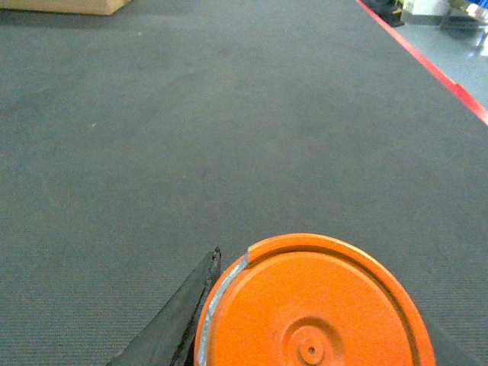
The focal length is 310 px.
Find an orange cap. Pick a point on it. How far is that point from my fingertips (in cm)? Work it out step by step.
Where the fingertips would meet: pixel (277, 259), depth ~ 10.1 cm
Orange cap: pixel (313, 306), depth ~ 6.4 cm
Forward = object depth - fingertip depth = 6.4 - 10.1 = -3.7 cm
Right of the fingertips ~ 0.4 cm
Down from the fingertips ~ 0.1 cm
Total distance = sqrt(forward**2 + right**2 + down**2) = sqrt((-3.7)**2 + 0.4**2 + 0.1**2) = 3.7 cm
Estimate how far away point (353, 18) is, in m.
0.930
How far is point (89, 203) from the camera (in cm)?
33.3
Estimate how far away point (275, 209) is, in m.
0.339
